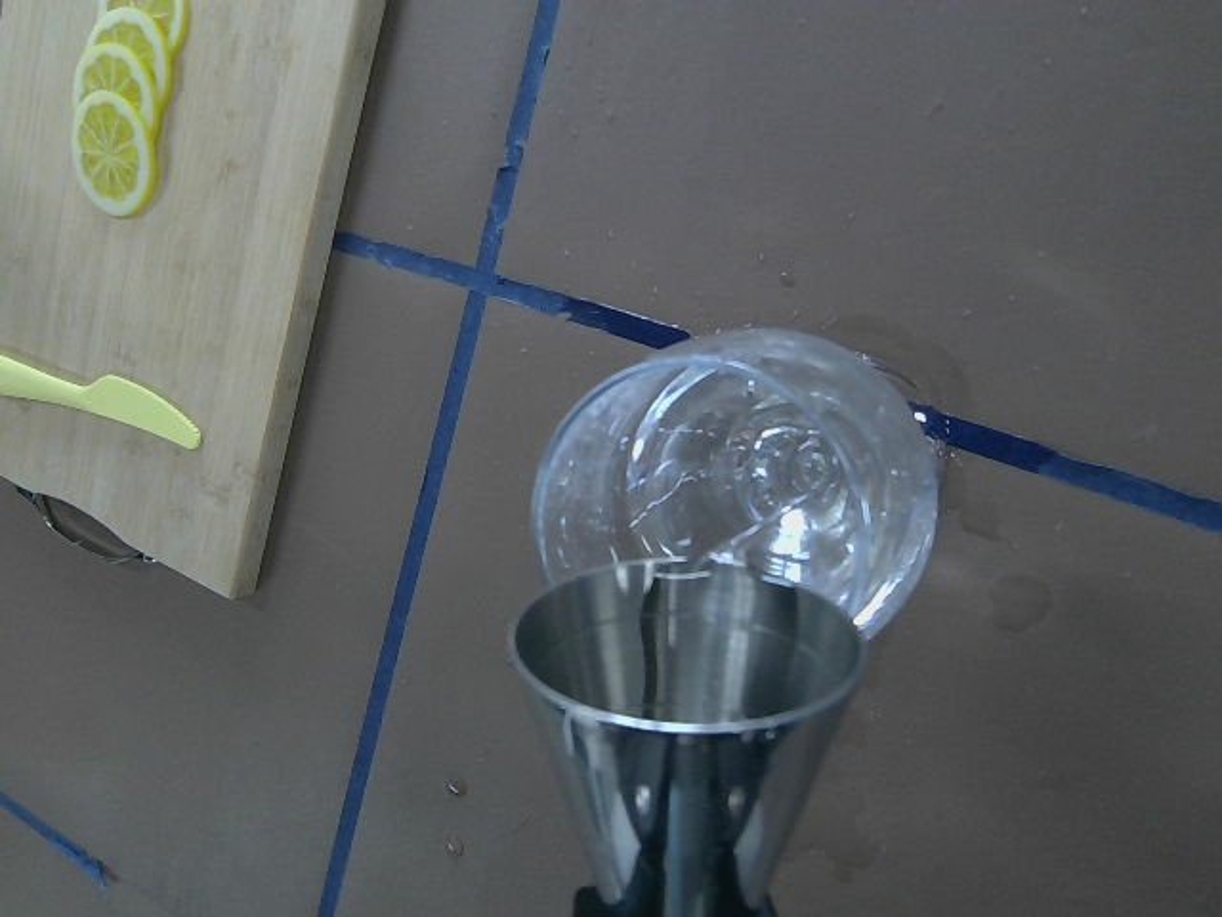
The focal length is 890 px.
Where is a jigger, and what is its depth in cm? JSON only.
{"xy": [690, 692], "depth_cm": 20.2}
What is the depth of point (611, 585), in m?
0.202
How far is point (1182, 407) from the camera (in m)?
0.295
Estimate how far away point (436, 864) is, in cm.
43.3
